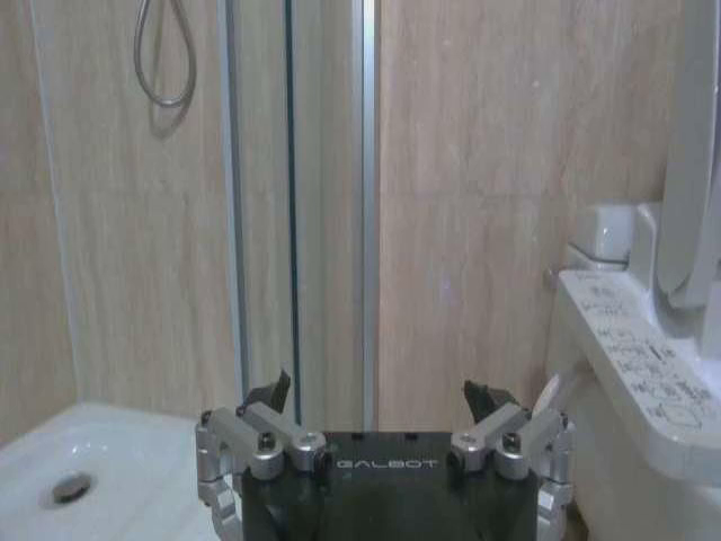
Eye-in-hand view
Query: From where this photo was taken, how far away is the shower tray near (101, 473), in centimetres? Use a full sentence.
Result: The estimated depth of the shower tray near (101, 473) from the camera is 77.3 cm.
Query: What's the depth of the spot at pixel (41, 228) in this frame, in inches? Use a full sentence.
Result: The camera is separated from the spot at pixel (41, 228) by 34.9 in.
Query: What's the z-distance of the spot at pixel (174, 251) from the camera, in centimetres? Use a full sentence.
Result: The spot at pixel (174, 251) lies at roughly 81.1 cm from the camera.
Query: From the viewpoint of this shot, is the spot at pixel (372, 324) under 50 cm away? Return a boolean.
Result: False
